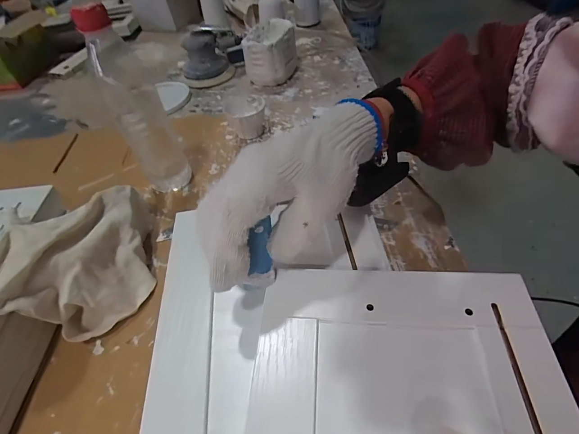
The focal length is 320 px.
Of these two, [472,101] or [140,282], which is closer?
[472,101]

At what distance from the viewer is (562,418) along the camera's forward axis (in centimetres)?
17.0

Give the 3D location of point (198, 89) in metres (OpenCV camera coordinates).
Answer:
(-0.185, -0.260, 0.656)

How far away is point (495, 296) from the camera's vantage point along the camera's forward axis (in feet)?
0.706

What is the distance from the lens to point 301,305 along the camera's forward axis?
22.5 centimetres

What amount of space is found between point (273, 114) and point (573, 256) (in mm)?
1217

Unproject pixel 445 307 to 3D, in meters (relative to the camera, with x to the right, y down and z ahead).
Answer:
(0.105, 0.061, 0.215)

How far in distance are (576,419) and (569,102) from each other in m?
0.192

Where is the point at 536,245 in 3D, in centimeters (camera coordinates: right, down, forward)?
(88.5, 10.1, 115.1)

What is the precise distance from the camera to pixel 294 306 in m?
0.224

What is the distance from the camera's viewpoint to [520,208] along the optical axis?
110.3cm

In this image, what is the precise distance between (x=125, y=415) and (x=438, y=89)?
1.208 ft

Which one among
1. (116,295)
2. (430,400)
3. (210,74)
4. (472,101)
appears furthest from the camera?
(210,74)

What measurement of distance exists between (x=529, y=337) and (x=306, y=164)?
0.173 meters

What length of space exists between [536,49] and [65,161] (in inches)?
25.39

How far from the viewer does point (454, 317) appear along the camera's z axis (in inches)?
8.29

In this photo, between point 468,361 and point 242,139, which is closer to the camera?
point 468,361

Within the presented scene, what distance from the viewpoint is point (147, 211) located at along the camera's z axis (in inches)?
16.36

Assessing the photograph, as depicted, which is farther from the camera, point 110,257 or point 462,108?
point 110,257

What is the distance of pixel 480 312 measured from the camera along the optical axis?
0.210m

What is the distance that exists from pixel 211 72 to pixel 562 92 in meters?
0.596

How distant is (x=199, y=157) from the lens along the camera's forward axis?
1.626 feet

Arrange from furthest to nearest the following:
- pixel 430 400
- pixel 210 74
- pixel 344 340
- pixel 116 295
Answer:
pixel 210 74
pixel 116 295
pixel 344 340
pixel 430 400
